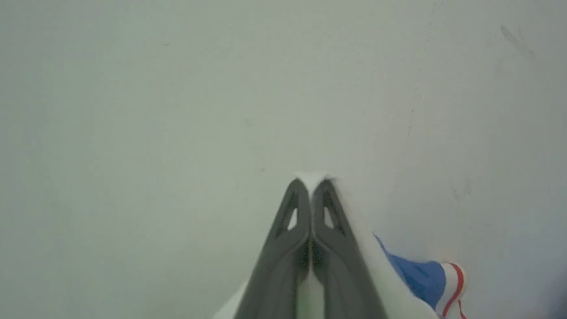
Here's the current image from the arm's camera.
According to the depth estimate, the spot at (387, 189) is 6.8 inches from the camera.
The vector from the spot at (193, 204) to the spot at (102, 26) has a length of 3.7 inches.
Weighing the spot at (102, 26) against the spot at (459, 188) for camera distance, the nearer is the spot at (102, 26).
